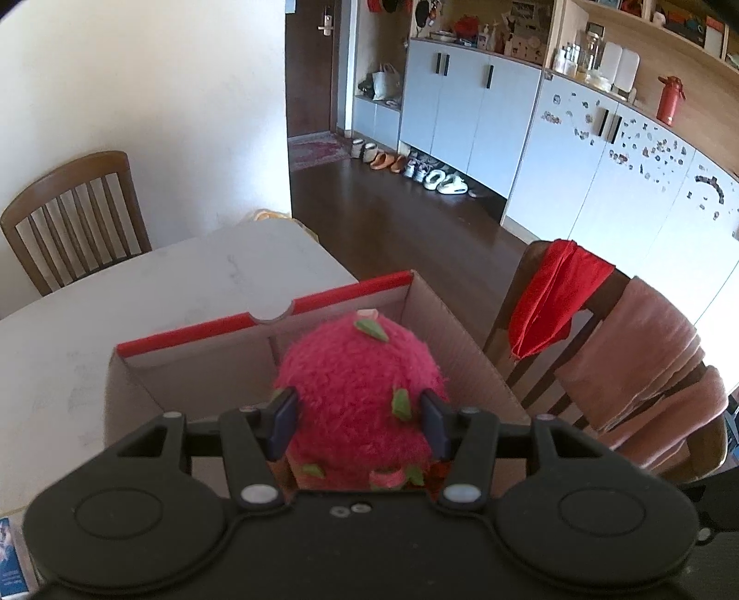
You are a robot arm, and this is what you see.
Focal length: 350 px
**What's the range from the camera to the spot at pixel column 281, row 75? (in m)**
about 0.833 m

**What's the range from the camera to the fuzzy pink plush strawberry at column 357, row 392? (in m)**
about 0.121 m

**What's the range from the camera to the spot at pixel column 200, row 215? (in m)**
about 0.998 m

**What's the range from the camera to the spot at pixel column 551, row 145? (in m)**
about 1.269 m

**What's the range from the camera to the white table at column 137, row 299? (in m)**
about 0.315 m

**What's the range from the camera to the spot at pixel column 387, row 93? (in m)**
about 2.129 m

